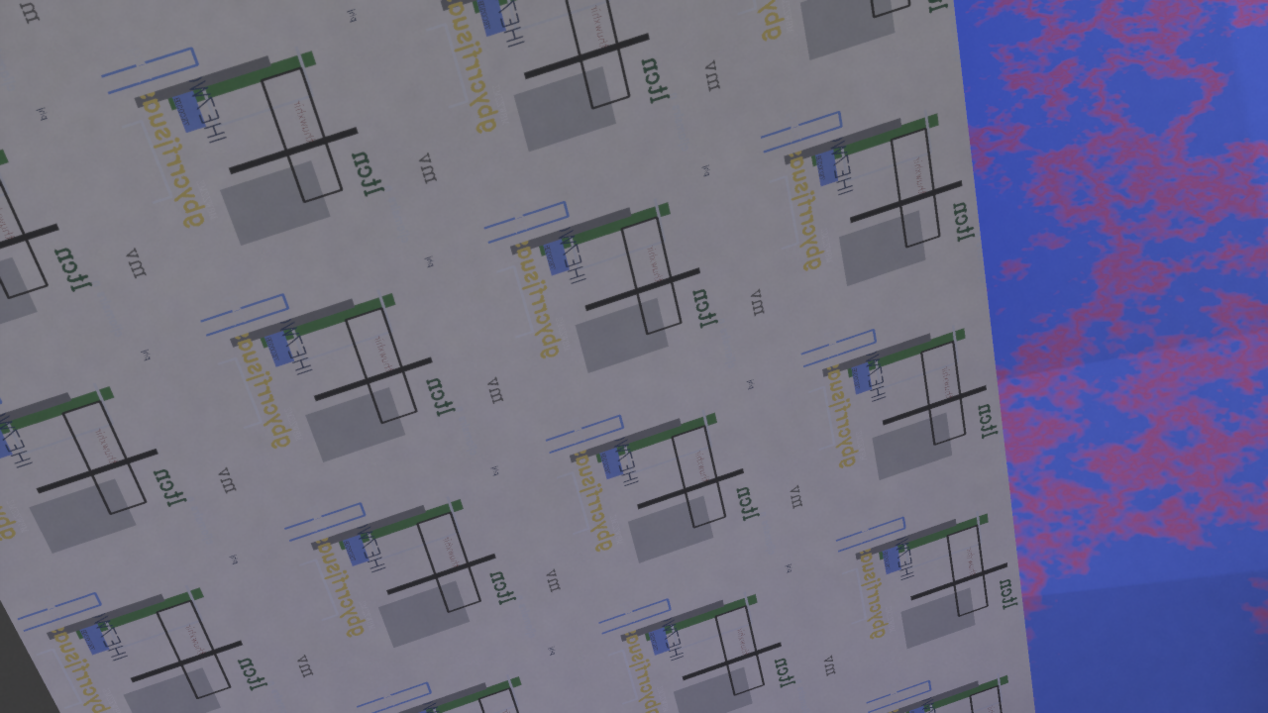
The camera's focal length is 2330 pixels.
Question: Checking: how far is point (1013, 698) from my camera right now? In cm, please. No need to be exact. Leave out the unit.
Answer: 54

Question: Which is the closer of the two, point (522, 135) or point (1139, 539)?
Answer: point (522, 135)

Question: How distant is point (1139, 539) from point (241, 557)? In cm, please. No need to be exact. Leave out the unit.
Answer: 26

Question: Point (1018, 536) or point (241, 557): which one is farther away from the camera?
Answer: point (1018, 536)

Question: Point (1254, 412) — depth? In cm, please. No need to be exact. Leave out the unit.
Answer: 63

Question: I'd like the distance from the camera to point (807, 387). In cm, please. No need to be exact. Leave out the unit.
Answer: 47

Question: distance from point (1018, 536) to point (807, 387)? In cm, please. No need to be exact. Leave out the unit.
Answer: 17

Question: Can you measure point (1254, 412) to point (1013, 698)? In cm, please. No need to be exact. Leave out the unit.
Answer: 13

